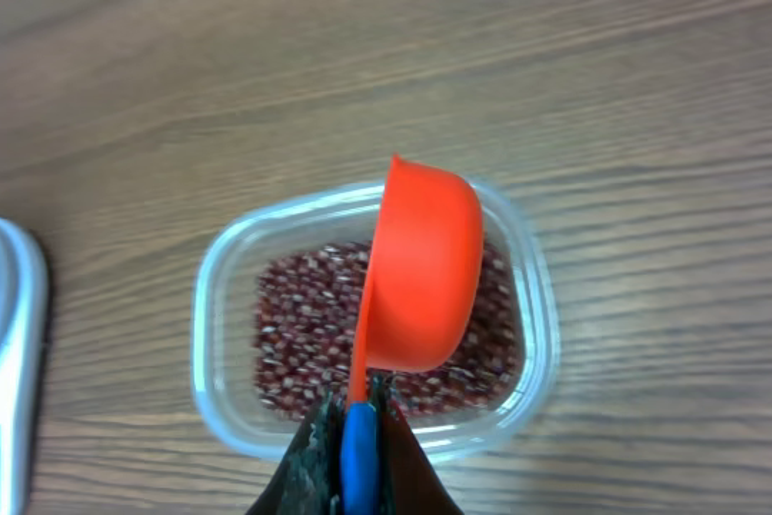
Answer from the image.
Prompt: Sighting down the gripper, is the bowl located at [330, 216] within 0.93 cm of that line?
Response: no

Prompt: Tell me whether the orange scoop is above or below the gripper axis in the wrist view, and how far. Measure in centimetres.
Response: up 2.8

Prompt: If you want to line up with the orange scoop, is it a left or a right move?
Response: right

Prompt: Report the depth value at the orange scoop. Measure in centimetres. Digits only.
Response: 11.3

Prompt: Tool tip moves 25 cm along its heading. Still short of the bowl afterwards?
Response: no

